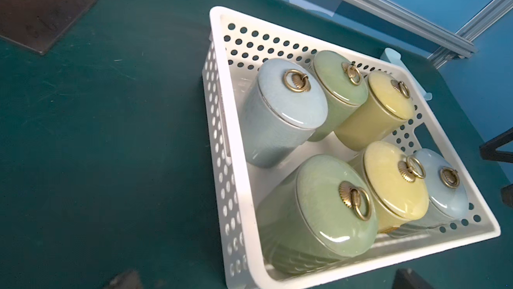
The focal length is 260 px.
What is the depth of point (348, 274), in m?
0.18
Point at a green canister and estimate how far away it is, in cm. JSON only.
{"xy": [316, 217], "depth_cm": 18.2}
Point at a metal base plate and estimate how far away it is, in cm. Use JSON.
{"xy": [30, 17], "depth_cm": 24.9}
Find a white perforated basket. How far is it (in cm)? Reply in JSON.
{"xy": [248, 40], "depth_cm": 30.5}
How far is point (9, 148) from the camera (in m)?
0.19
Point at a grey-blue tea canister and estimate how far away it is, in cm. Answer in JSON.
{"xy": [285, 107], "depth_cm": 22.6}
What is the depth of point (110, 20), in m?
0.29
